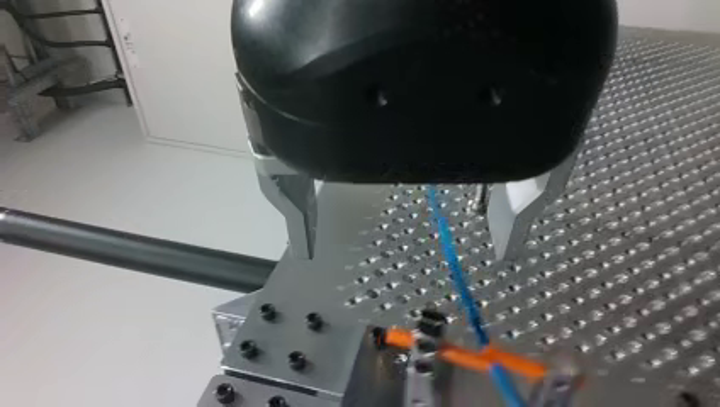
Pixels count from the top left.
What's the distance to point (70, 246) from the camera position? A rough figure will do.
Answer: 0.43 m or so.
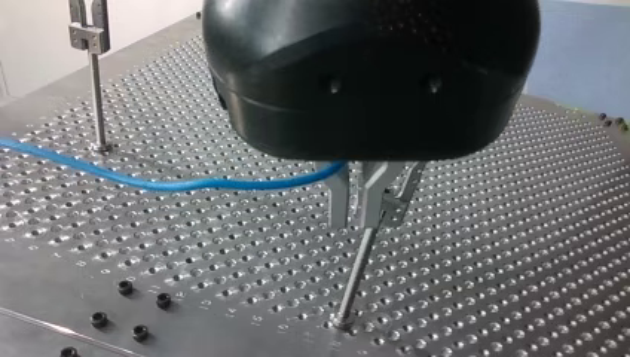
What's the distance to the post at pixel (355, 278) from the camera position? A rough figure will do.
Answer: 0.32 m or so.
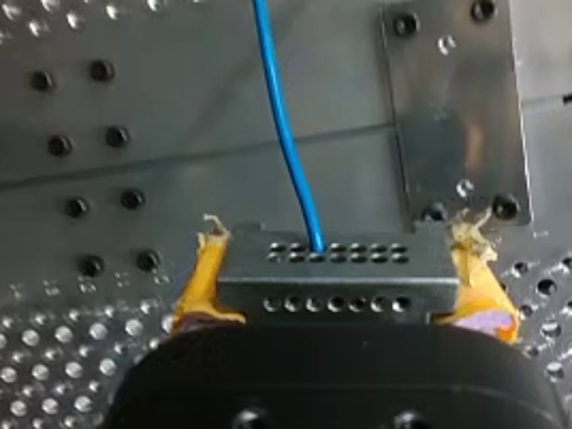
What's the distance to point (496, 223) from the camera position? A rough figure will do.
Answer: 0.27 m or so.
